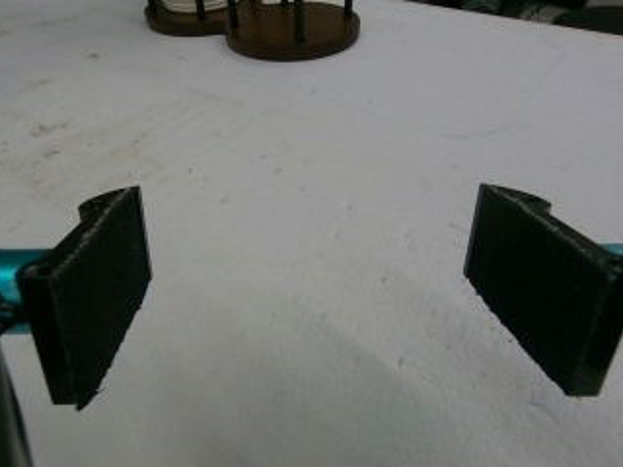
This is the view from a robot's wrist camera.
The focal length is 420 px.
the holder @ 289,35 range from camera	31.3 centimetres
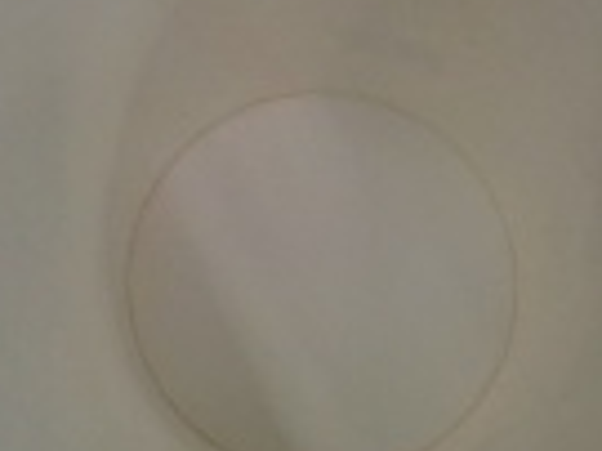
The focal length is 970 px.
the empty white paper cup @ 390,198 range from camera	11.7 centimetres
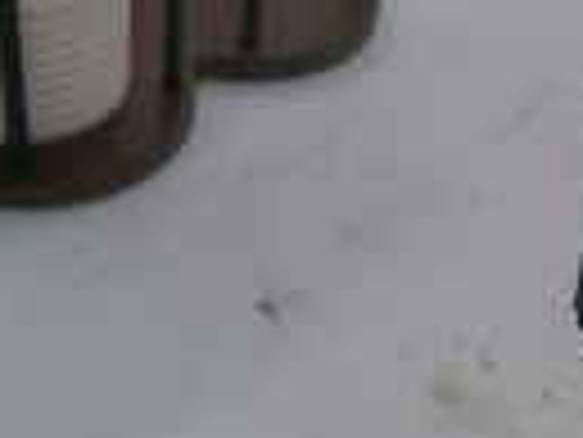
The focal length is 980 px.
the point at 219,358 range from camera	25.8 centimetres
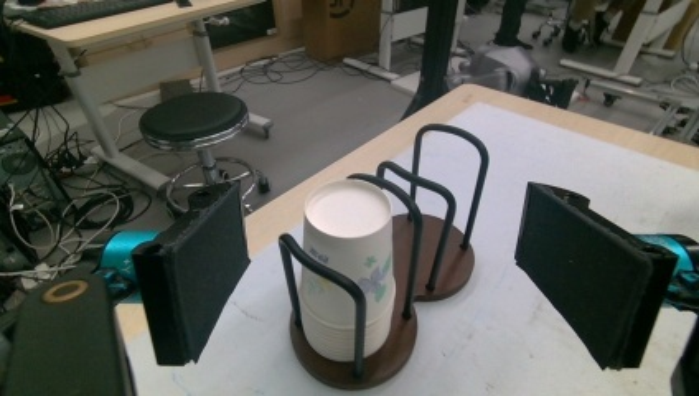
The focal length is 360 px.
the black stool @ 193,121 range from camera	103.7 centimetres
